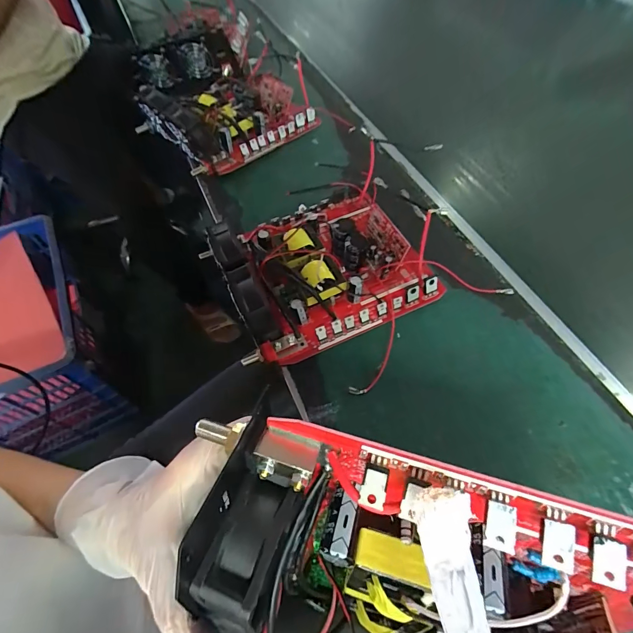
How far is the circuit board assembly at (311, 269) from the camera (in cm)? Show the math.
Endpoints: (233, 303), (400, 230)
Physical size: about 19.6 cm
Size in pixels = sqrt((400 - 233)^2 + (303 - 230)^2) = 182 px
Focal length: about 360 px
Depth = focal length * physical size / size in pixels = 360 * 19.6 / 182 = 38.8 cm
